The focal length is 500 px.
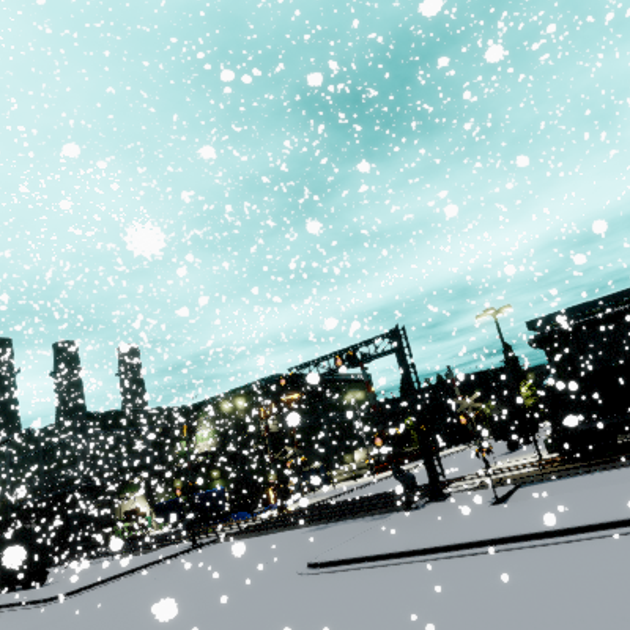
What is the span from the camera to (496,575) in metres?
11.4

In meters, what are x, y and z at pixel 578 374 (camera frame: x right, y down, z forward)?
(23.22, 5.18, 42.07)

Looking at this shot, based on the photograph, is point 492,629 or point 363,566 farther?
point 363,566

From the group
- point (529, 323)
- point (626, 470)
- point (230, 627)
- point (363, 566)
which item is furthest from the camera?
point (529, 323)

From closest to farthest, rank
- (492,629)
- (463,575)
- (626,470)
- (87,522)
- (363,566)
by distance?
(492,629) → (463,575) → (363,566) → (626,470) → (87,522)

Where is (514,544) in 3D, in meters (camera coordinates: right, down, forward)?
(5.50, 6.26, 13.39)

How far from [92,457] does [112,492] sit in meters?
4.73

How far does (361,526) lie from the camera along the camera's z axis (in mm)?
24451

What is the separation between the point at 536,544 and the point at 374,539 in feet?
23.7

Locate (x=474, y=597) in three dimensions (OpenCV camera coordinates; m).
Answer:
(3.41, 5.93, 10.38)

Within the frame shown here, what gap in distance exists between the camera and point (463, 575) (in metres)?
12.1

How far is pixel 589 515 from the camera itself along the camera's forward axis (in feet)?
44.0

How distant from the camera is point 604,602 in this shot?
8.35 m

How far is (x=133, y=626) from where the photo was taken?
16.5m

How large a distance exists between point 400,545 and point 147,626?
8078mm

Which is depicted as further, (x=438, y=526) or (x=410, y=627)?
(x=438, y=526)

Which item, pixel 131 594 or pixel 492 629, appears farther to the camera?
pixel 131 594

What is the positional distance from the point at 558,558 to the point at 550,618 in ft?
11.6

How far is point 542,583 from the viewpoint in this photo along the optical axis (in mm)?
10075

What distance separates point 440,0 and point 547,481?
24332 millimetres

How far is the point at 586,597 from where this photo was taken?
8761mm

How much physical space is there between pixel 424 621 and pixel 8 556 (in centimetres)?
829

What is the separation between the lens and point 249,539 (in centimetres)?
3127
